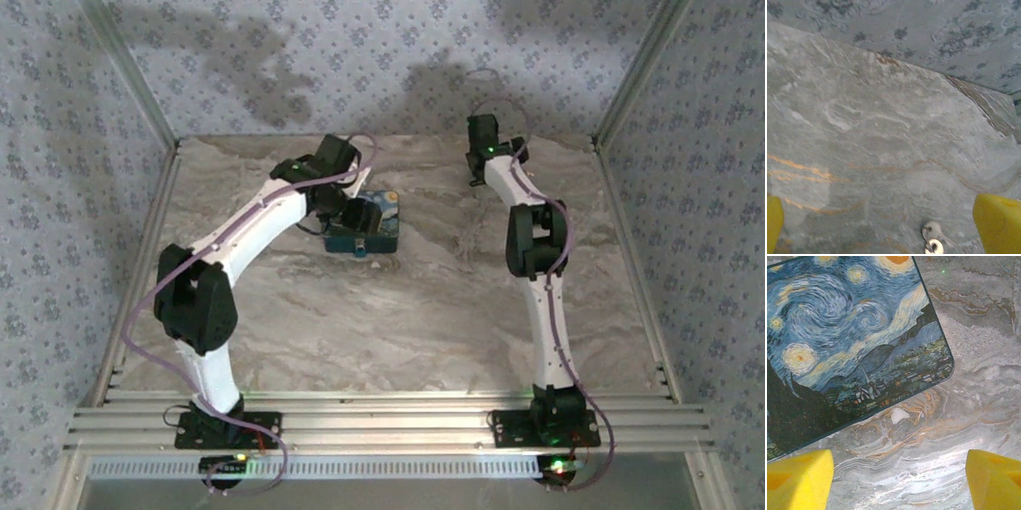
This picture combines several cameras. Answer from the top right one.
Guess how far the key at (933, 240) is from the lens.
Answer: 5.7 inches.
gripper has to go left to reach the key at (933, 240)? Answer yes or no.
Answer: No.
